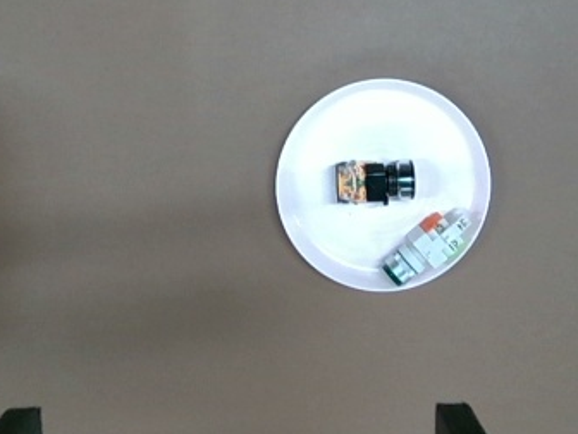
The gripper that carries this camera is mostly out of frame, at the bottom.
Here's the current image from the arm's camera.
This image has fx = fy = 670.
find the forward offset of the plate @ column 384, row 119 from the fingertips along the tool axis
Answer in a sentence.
The along-axis distance from the fingertips to the plate @ column 384, row 119 works out to 429 mm.
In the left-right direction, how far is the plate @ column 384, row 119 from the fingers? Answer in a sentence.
Relative to the jaws, the side-to-side position of the plate @ column 384, row 119 is 104 mm right.
